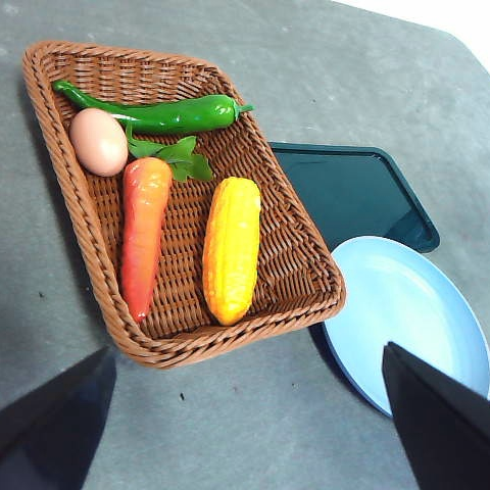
**Question:** Leave the leftmost of the two items and take the other. Which one gets taken, the corn or the pinkish fruit at [98, 141]?
**Answer:** The corn

**Question:** If one sentence says the pinkish fruit at [98, 141] is not left of centre and another says the pinkish fruit at [98, 141] is not right of centre, which sentence is wrong, the first or the second?
**Answer:** The first

**Question:** If a person has spotted the carrot, is looking leftward in the picture the right advice for finding the corn?
**Answer:** No

**Question:** If you stood behind the camera looking the way it points, which hand would be on the side of the carrot: right or left?
**Answer:** Left

**Question:** Sweeping a ruler's edge top-to-bottom across the picture, which object does it meet first, the green pepper at [162, 113] or the corn?
**Answer:** The green pepper

**Question:** With scissors working up from the picture's bottom, which of the green pepper at [162, 113] or the carrot do they reach first?
**Answer:** The carrot

